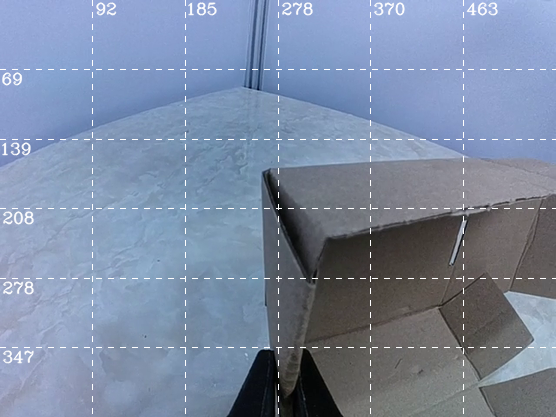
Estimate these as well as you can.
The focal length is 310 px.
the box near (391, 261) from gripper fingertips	8.0cm
